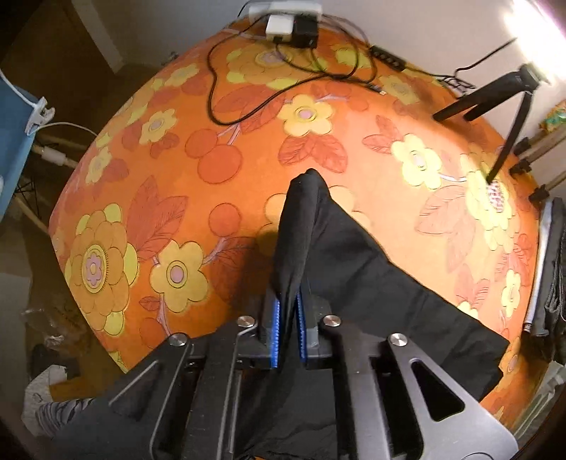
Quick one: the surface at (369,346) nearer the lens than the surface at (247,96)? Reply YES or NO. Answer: YES.
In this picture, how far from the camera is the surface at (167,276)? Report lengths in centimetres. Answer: 18.2cm.
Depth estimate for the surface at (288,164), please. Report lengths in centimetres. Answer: 19.9cm.
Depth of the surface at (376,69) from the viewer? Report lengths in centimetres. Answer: 23.1cm.
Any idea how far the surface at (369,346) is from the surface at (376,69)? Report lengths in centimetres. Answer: 32.4cm.
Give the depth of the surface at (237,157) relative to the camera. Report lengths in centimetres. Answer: 20.5cm.
